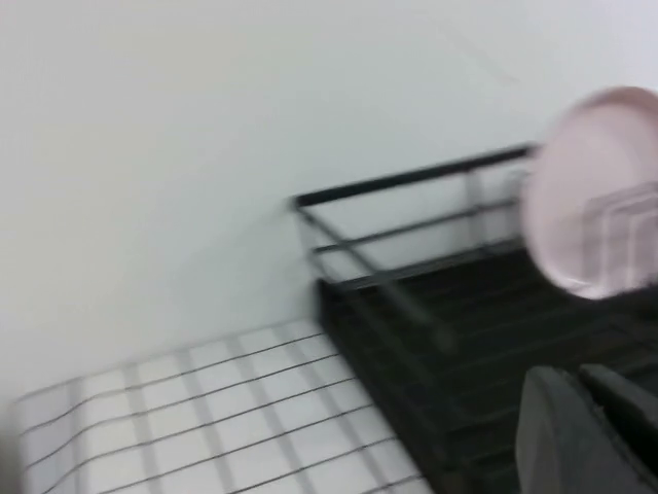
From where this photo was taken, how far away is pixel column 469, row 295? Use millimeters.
622 mm
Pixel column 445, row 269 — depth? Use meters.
0.668 m
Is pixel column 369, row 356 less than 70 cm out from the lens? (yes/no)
yes
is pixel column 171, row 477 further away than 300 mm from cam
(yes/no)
yes
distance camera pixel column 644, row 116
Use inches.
20.3 in
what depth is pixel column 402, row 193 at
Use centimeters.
62.2 cm
